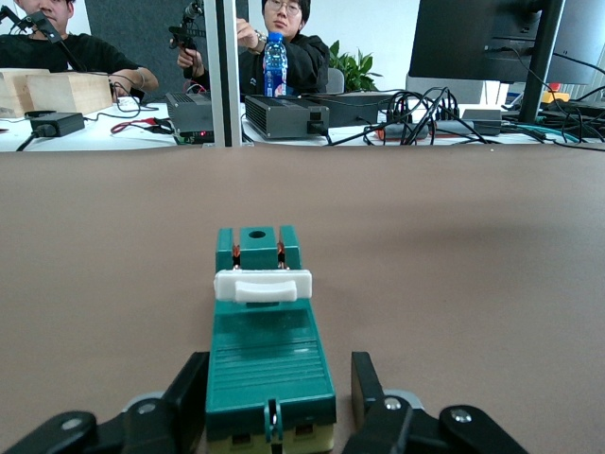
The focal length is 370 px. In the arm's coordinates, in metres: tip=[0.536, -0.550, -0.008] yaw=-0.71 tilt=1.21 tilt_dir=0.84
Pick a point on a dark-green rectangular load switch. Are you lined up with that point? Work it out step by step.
Dark-green rectangular load switch: pixel (267, 355)
Where the gripper would land if it went straight down: (282, 369)
Offset right in the image ≈ -0.005 m
Offset up in the image ≈ -0.024 m (as if seen from straight overhead; perspective puts the point's pixel above the landing spot)
Image right, in the arm's axes = (cos(yaw), sin(yaw)) = (cos(-0.71), sin(-0.71)) = (0.758, -0.652)
Image up, in the arm's axes = (-sin(yaw), cos(yaw)) = (0.652, 0.758)
Move = offset right × image right + offset up × image up = -0.005 × (0.758, -0.652) + (-0.024) × (0.652, 0.758) = (-0.019, -0.015) m
Target = tip + move = (0.536, -0.550) + (-0.019, -0.015) = (0.517, -0.565) m
Distance to move = √((-0.019)² + (-0.015)²) = 0.024 m
Lined up (within 0.02 m)? 0.024 ≥ 0.02, so no
